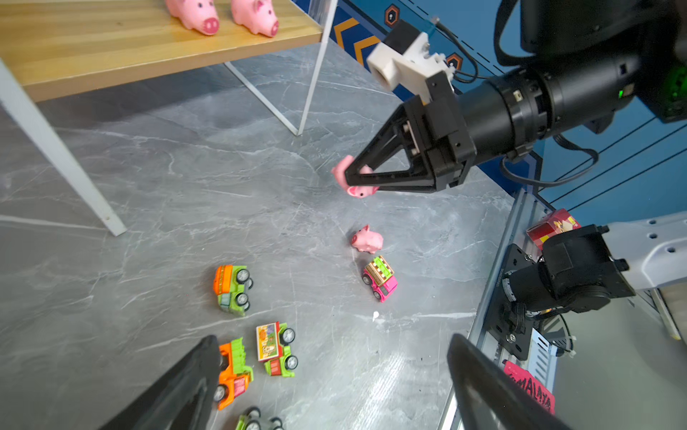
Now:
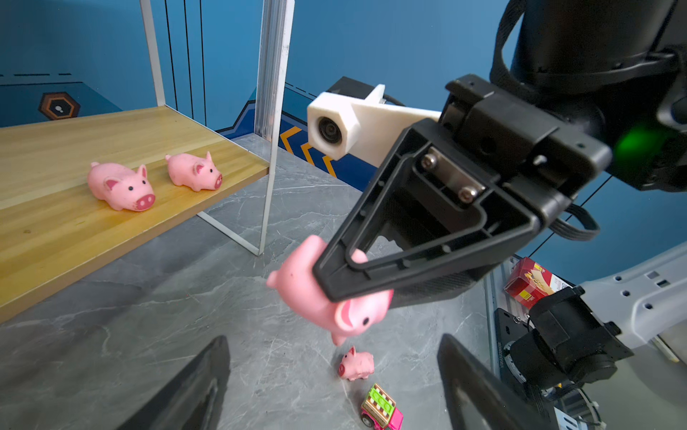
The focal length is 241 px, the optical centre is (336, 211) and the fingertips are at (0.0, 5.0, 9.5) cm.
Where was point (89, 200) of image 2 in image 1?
[165, 14]
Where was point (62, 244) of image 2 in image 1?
[145, 41]
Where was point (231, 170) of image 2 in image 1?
[286, 25]
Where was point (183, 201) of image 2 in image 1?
[242, 39]
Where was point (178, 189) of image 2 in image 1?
[238, 28]
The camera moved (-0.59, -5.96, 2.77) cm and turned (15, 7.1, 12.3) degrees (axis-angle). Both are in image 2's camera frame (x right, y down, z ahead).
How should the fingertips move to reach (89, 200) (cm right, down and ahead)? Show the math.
Same point in image 1: (165, 14)
Lens distortion: small, but non-square pixels can throw off triangulation
Depth ~ 19.7 cm
Right of the camera = (x - centre x) * depth / focal length = (89 - 336) * 19.7 / 241 = -20.2 cm
Down from the camera = (y - centre y) * depth / focal length = (200 - 211) * 19.7 / 241 = -0.9 cm
From the fingertips = (right, down, depth) - fingertips = (-20.2, -0.9, 19.7) - (0.0, 5.0, 9.5) = (-20.2, -5.9, 10.2) cm
Would closing now pinch that exact spot? no
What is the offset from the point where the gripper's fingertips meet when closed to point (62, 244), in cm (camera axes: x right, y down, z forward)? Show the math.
Same point in image 1: (145, 41)
Lens distortion: small, but non-square pixels can throw off triangulation
Depth ~ 16.4 cm
Right of the camera ~ -18.7 cm
Down from the camera ~ 2.1 cm
From the fingertips = (right, down, depth) - fingertips = (-18.7, 2.1, 16.4) - (0.0, 5.0, 9.5) = (-18.7, -2.9, 6.9) cm
Would closing now pinch that exact spot? no
